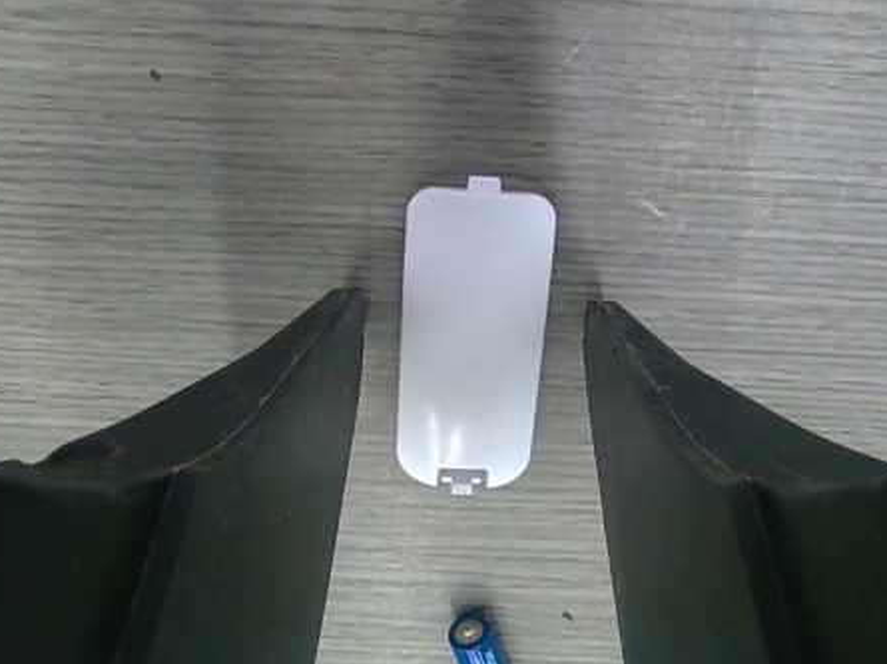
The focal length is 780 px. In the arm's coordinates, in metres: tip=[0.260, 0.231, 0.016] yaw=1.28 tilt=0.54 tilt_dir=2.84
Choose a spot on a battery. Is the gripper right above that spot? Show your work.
Battery: at (475, 641)
Going straight down, the gripper lands at: (471, 310)
Offset right in the image: about 0.001 m
Offset up in the image: about -0.082 m
Image right, in the arm's axes = (cos(yaw), sin(yaw)) = (cos(1.28), sin(1.28)) = (0.287, 0.958)
Image up, in the arm's axes = (-sin(yaw), cos(yaw)) = (-0.958, 0.287)
Move = offset right * image right + offset up * image up = 0.001 * (0.287, 0.958) + (-0.082) * (-0.958, 0.287) = (0.079, -0.023) m
Goal = tip + move = (0.260, 0.231) + (0.079, -0.023) = (0.339, 0.208) m
Distance to move = sqrt(0.079^2 + (-0.023)^2) = 0.082 m
Lined up (within 0.02 m)? 0.082 >= 0.02, so no
